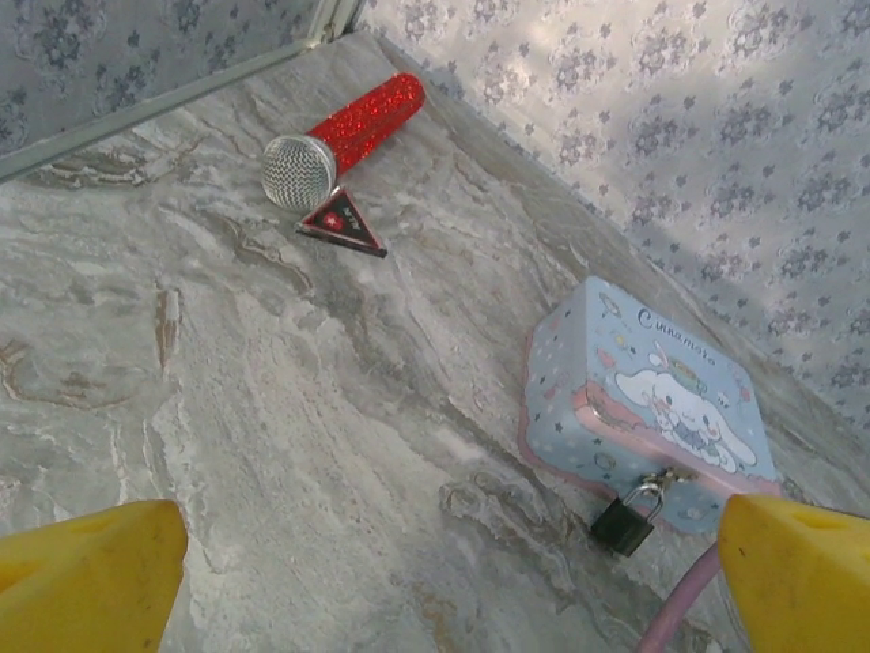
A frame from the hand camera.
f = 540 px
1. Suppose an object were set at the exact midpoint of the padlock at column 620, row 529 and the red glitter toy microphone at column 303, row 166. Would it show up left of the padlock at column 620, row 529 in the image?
yes
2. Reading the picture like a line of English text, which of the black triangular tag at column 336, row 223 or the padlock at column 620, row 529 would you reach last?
the padlock
